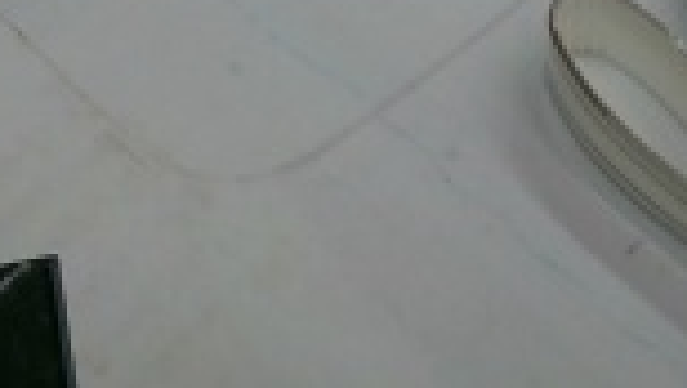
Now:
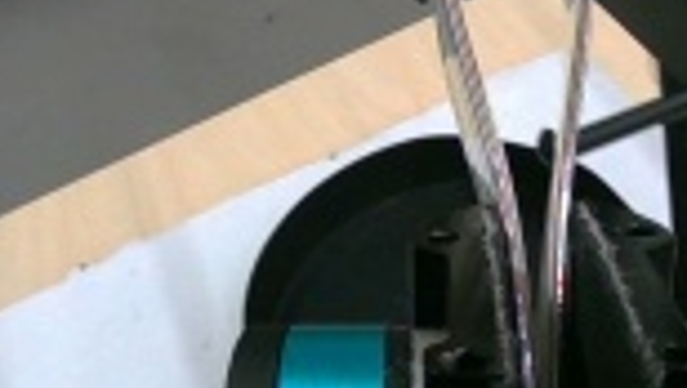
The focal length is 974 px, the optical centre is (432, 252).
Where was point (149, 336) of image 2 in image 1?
out of view
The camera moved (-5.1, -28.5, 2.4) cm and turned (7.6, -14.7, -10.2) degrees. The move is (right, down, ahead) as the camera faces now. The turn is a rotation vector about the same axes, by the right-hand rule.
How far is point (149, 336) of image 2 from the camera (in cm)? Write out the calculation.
In image 1: out of view, so can't triangulate
Estimated depth ≈ 41.5 cm
